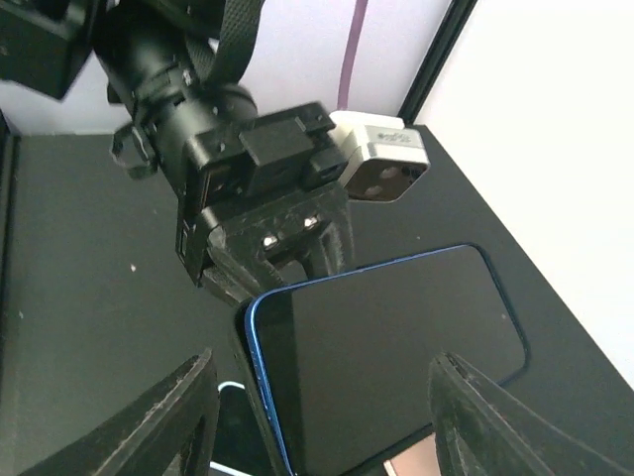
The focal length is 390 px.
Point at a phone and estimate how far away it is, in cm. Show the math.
Location: (342, 346)
Opposite edges: (362, 269), (406, 446)
Apparent size = sqrt((406 - 362)^2 + (446 - 269)^2) = 182 px
True size ≈ 7.1 cm
Distance from the camera = focal length * true size / apparent size = 390 * 7.1 / 182 = 15.2 cm
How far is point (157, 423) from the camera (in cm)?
6.2
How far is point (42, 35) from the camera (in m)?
0.156
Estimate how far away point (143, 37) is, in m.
0.181
